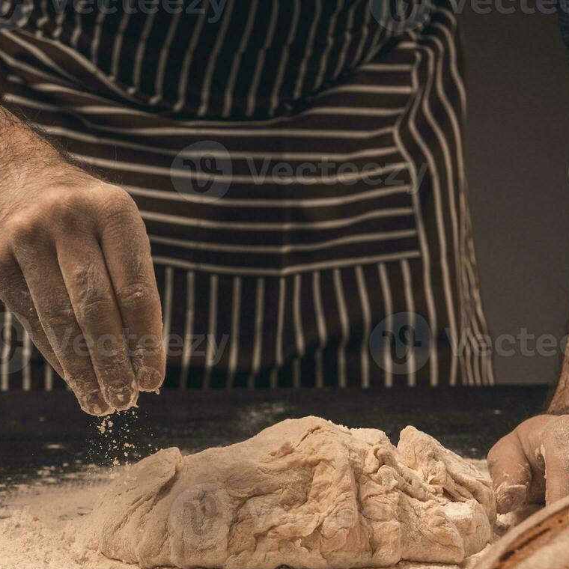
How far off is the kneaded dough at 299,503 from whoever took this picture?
Around 1027 millimeters

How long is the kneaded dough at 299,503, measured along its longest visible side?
Around 280 millimeters

